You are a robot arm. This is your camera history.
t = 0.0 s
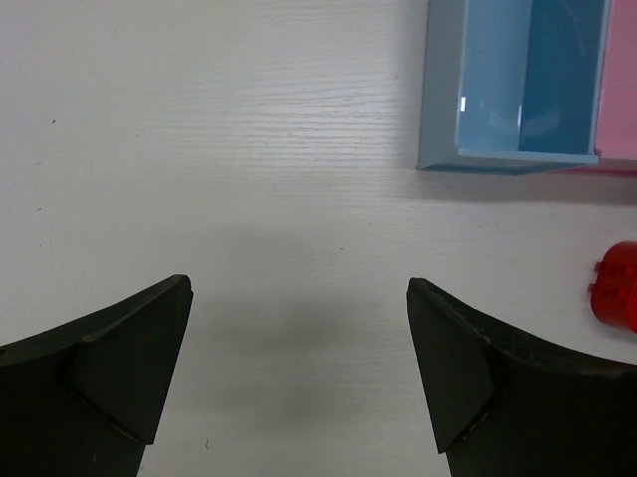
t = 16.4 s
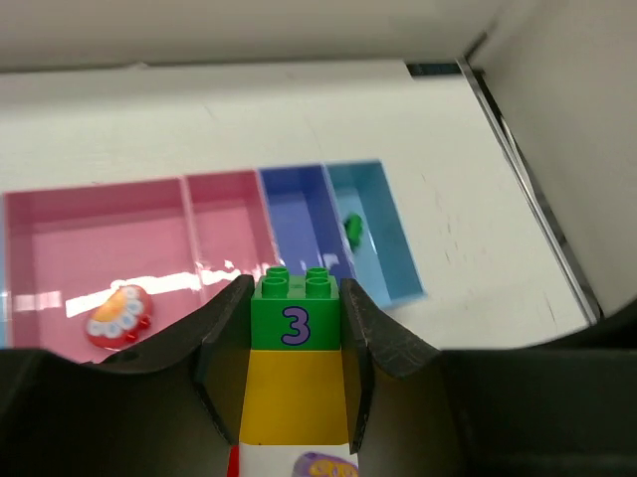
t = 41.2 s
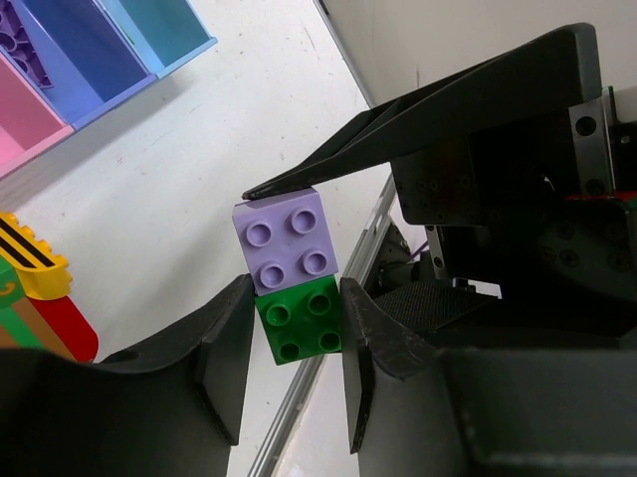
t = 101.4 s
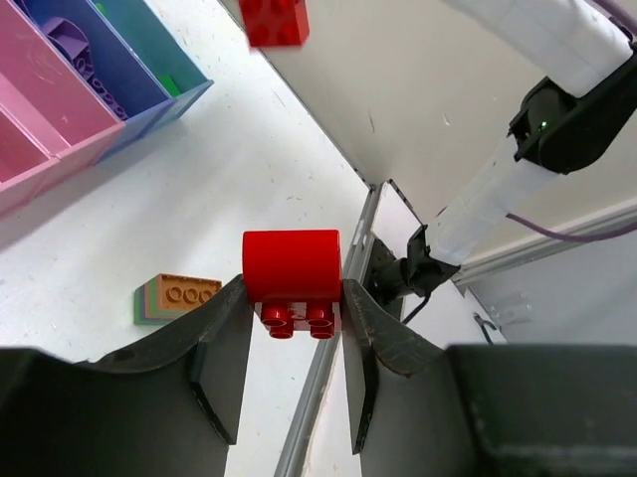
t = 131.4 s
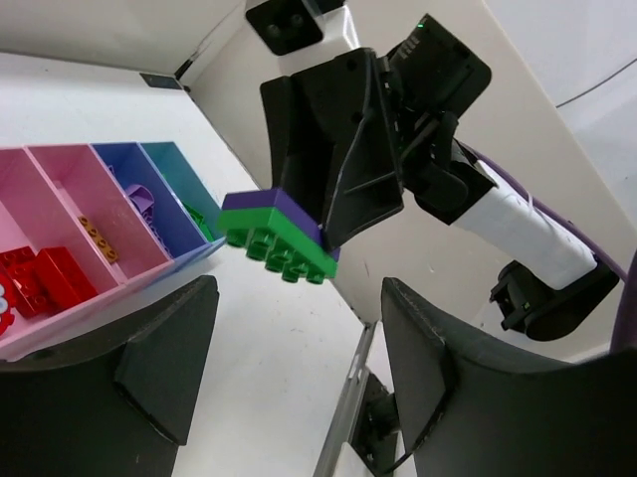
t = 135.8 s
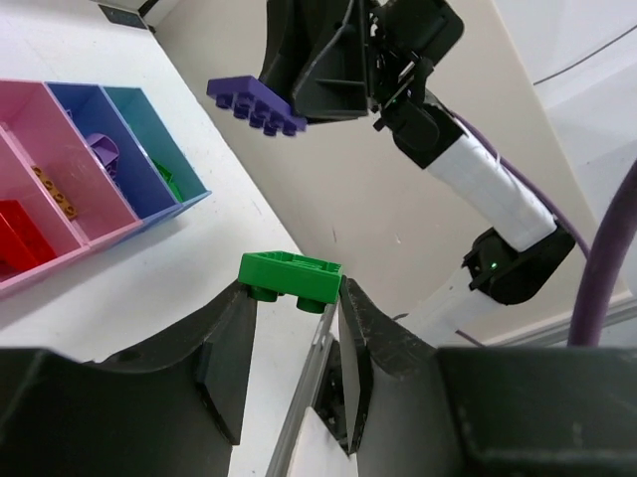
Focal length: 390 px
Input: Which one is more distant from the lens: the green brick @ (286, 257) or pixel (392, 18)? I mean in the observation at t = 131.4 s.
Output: pixel (392, 18)
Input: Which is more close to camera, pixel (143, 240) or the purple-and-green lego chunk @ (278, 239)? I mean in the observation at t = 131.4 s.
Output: the purple-and-green lego chunk @ (278, 239)
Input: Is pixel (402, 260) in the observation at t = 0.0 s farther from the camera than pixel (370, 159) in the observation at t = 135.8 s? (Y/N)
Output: N
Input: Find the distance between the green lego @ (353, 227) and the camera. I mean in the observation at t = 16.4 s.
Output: around 17.5 in
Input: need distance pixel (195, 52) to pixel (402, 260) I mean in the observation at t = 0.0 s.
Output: around 8.0 in
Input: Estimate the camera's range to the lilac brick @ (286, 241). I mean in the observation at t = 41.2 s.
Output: around 5.5 in
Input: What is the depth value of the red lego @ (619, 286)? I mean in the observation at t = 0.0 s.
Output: around 10.1 in
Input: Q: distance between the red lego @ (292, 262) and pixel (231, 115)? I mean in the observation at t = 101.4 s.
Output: around 19.8 in
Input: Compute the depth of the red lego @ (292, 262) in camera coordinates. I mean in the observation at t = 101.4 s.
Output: around 4.9 in
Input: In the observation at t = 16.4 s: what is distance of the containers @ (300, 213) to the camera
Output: around 18.9 in
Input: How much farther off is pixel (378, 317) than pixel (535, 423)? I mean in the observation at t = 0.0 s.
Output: around 8.5 in
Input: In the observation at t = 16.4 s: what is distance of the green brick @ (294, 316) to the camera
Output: around 5.3 in
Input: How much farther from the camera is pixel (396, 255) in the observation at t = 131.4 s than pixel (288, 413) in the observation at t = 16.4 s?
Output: 31.1 in
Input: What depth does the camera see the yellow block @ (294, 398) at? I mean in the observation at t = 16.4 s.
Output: around 5.2 in
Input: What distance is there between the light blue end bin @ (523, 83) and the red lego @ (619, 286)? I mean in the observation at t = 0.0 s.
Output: around 5.9 in
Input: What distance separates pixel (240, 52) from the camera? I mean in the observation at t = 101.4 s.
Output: around 26.1 in
